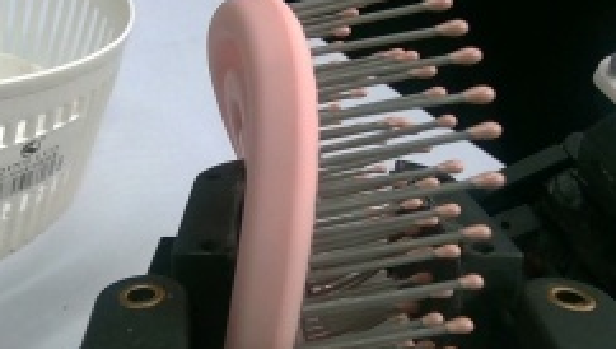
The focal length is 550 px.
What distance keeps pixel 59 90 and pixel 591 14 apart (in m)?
1.21

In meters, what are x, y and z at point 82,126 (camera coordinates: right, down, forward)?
(-0.088, -0.019, 0.211)

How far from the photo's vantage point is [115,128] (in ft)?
1.07

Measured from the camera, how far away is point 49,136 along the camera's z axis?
0.19 meters

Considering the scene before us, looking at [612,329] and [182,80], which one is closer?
[612,329]

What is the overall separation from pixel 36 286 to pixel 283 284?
0.20 meters

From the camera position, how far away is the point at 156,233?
0.28 m

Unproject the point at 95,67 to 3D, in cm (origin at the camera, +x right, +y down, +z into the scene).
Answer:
(-7.6, -3.8, 19.3)

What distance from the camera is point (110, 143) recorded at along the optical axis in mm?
314

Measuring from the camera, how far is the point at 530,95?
1.24 m

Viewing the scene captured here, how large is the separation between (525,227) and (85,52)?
0.690ft

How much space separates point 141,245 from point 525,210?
0.18 m

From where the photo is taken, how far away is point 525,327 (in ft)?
0.23

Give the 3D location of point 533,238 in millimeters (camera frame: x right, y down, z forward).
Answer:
(76, 21, 191)

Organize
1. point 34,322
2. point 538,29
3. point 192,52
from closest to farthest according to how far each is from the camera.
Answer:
point 34,322
point 192,52
point 538,29

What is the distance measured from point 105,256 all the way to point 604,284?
20.3cm

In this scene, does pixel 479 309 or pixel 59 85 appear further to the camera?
pixel 59 85

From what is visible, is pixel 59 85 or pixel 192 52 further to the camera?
pixel 192 52

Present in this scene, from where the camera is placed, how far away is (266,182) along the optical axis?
6.5 cm

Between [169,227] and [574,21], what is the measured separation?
1.13 m

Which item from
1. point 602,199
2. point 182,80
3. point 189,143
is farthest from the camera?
point 182,80

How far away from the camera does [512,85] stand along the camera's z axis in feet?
4.09

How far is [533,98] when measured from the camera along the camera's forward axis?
123.5 centimetres
